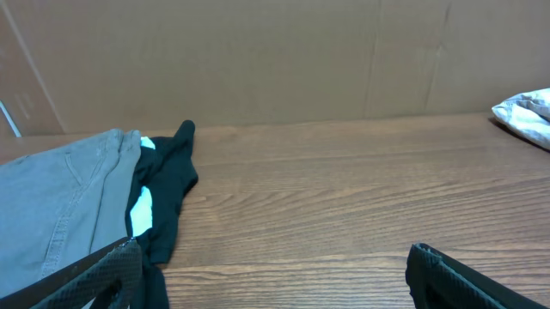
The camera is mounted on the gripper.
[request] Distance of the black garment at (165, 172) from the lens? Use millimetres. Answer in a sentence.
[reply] Looking through the camera, the black garment at (165, 172) is about 405mm away.
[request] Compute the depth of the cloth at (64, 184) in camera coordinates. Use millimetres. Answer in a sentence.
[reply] Relative to the camera, the cloth at (64, 184) sits at a depth of 359mm.
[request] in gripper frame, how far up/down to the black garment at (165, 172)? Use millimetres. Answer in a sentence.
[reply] The up/down offset of the black garment at (165, 172) from the tool axis, in the gripper's own frame, is 129mm down.
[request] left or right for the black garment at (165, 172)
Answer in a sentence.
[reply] The side of the gripper that the black garment at (165, 172) is on is the left.
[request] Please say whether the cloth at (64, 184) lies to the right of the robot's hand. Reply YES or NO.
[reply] NO
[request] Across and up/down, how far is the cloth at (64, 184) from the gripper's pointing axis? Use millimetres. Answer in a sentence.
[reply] To center the cloth at (64, 184) on the tool axis, the gripper moves 276mm left and 119mm down.
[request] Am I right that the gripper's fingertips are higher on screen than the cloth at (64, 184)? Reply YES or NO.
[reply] NO.
